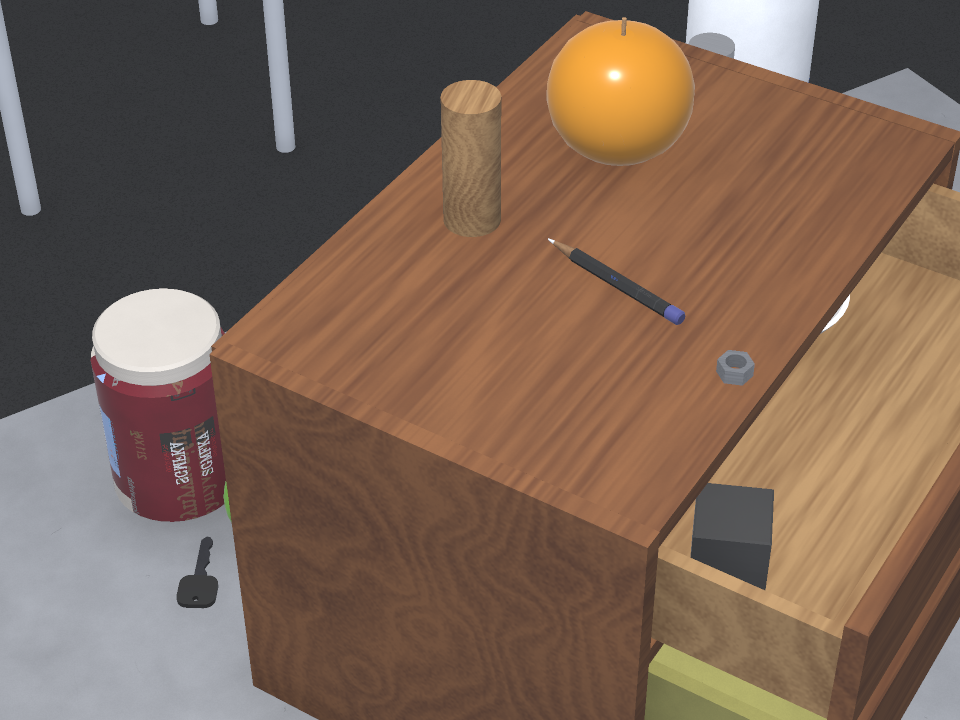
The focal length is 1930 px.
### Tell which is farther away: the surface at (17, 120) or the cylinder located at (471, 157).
the surface at (17, 120)

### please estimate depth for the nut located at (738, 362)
96.5 cm

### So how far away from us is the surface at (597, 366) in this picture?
96.8 cm

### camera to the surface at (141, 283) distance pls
261.3 cm

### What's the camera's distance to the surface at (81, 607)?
119.9 cm

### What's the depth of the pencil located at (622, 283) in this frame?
100.6 cm

